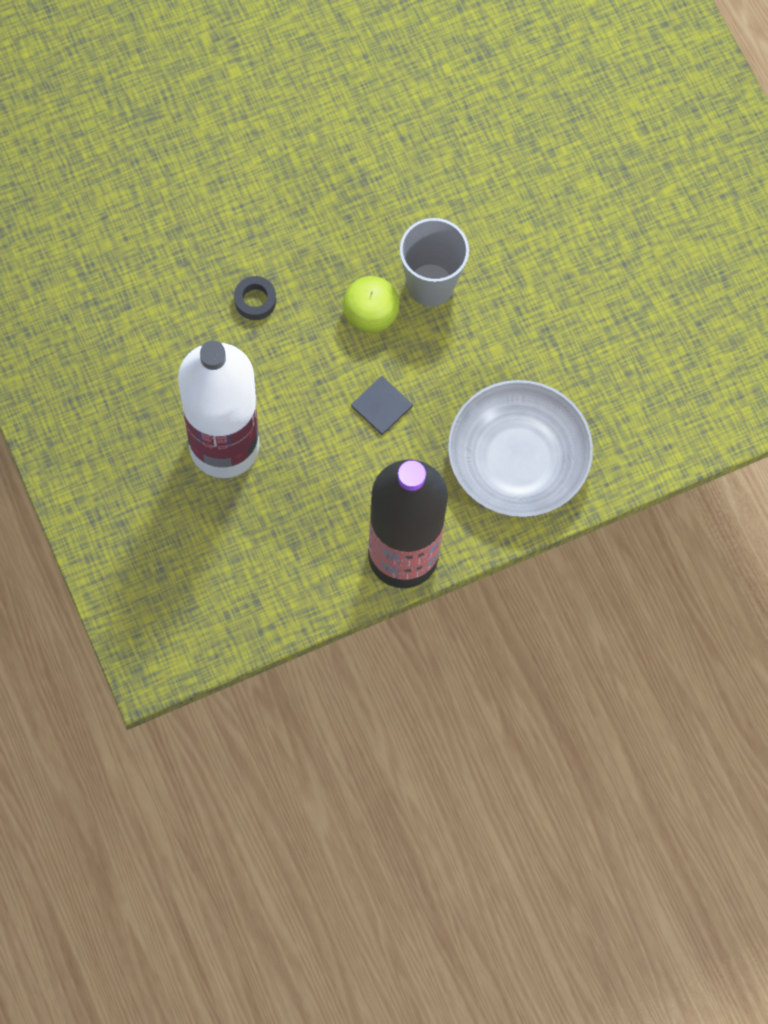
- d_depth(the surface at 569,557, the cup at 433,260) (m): 0.7
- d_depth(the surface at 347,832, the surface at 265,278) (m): 0.6
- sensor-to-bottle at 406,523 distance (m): 2.6
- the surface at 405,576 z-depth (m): 2.8
